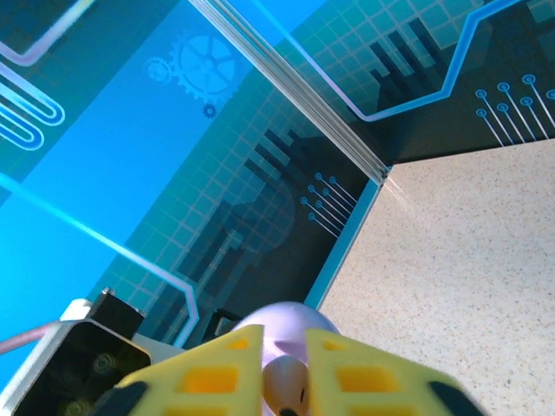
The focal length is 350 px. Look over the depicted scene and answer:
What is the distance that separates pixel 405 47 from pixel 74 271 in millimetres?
693

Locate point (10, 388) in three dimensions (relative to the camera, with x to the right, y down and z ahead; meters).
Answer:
(-0.100, 0.067, 0.129)

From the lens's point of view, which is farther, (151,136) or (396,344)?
(151,136)

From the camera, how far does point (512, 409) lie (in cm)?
40.0

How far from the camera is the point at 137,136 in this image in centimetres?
67.1

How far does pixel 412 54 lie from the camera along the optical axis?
0.60 meters

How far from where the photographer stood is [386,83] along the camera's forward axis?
2.250ft

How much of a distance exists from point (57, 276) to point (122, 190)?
18.4cm

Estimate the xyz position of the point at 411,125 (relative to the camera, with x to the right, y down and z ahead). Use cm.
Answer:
(28.5, -17.6, 74.3)

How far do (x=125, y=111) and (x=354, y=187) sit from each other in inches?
22.23

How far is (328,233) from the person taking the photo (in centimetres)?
87.5

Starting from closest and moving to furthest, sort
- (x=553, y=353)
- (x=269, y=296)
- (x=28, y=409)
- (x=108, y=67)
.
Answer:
(x=28, y=409)
(x=553, y=353)
(x=108, y=67)
(x=269, y=296)

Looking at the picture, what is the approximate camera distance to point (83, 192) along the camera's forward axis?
24.65 inches

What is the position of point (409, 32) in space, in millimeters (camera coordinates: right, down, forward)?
(215, -286, 571)

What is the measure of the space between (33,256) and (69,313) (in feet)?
1.72

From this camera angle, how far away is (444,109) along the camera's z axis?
0.66m

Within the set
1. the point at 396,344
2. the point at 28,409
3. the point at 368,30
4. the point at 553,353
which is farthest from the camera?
the point at 368,30

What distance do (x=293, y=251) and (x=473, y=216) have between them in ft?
1.27

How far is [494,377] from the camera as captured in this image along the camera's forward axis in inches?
17.05

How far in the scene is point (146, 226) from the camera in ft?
2.21

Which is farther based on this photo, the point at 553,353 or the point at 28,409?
the point at 553,353

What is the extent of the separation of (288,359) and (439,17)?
594mm

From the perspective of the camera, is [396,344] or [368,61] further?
[368,61]
